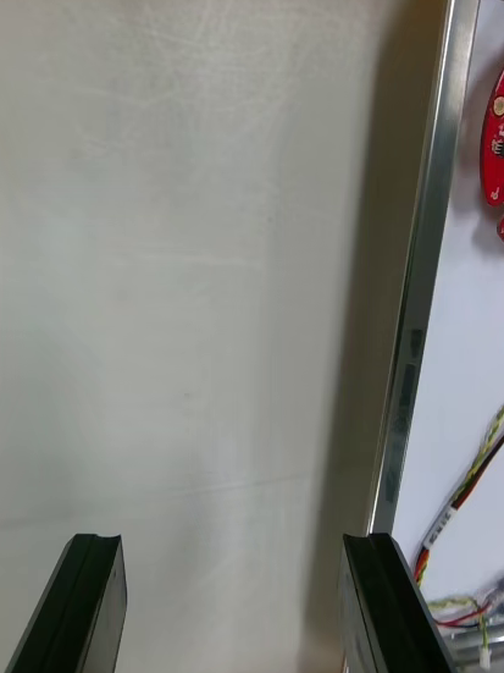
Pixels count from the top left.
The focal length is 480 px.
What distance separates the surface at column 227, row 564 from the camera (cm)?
21.6 centimetres
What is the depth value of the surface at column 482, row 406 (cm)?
23.0 centimetres
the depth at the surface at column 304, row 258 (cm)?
18.1 centimetres
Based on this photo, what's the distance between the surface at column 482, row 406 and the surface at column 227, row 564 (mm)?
137 millimetres
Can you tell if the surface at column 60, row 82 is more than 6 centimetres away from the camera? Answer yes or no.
yes
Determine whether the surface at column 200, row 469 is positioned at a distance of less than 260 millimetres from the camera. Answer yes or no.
yes
